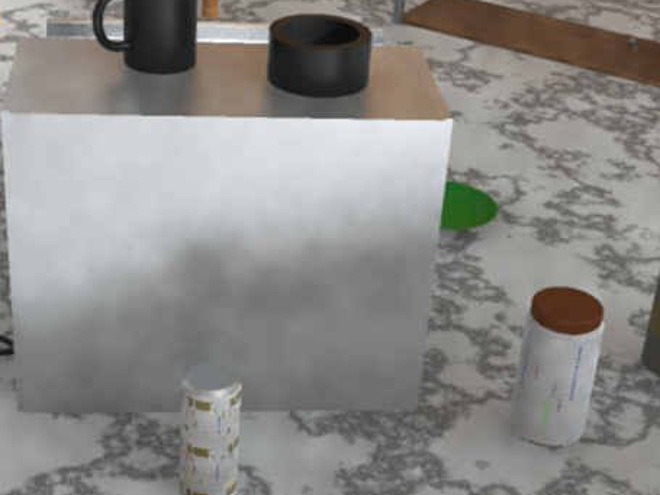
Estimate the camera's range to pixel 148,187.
1.27 meters
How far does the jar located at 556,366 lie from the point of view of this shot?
1.34 meters
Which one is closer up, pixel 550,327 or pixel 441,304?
Pixel 550,327
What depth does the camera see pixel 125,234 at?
1.29 meters
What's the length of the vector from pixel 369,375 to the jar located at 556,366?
0.19 meters
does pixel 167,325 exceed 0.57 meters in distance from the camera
Yep
